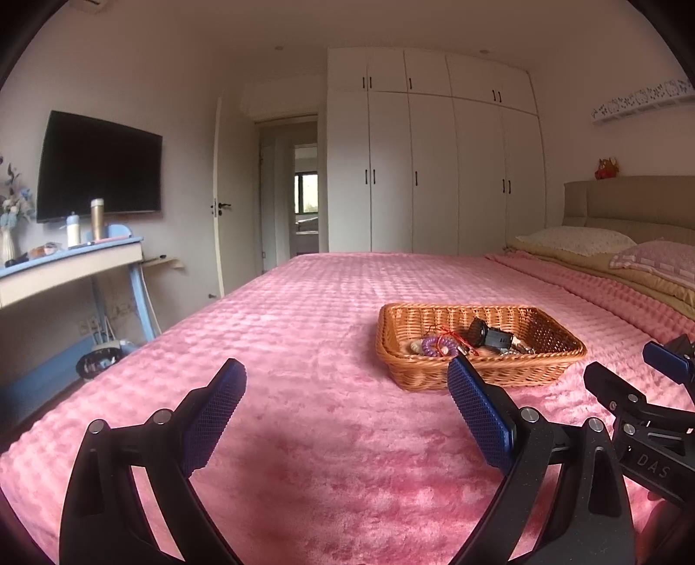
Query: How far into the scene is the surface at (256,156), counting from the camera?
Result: 2.79 m
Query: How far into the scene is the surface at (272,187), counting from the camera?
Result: 3.81 m
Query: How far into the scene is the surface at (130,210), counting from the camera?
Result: 1.17 m
